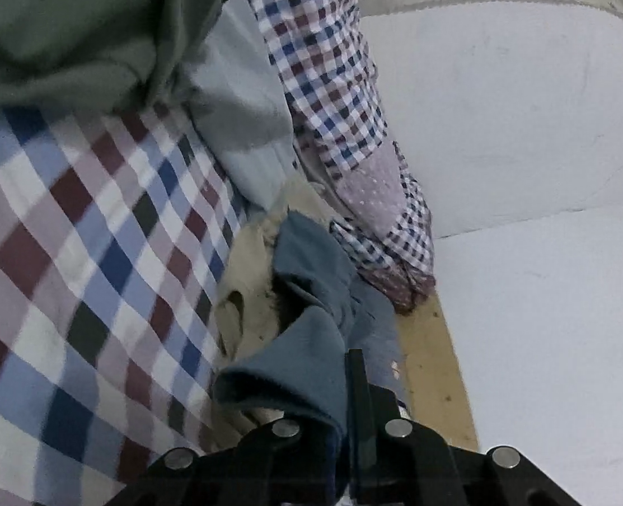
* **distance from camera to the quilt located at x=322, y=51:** 24.1 inches.
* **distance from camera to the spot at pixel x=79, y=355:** 4.9 inches.
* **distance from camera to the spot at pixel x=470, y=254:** 58.1 inches.
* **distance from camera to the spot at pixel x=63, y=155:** 5.4 inches.
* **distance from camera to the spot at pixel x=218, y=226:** 12.5 inches.
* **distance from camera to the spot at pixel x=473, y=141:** 49.0 inches.
